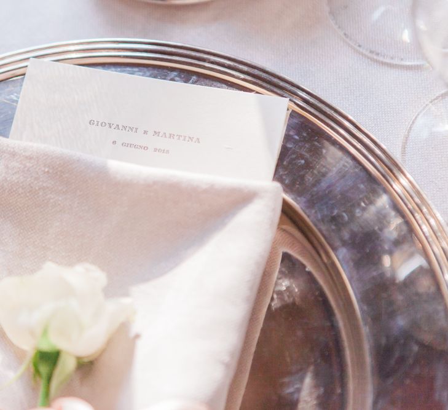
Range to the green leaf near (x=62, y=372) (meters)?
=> Maybe 0.267 meters.
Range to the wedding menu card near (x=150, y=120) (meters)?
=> Maybe 0.327 meters.
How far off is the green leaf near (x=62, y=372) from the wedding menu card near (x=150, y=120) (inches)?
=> About 4.5 inches.
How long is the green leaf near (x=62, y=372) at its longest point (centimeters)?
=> 1.6 centimeters.
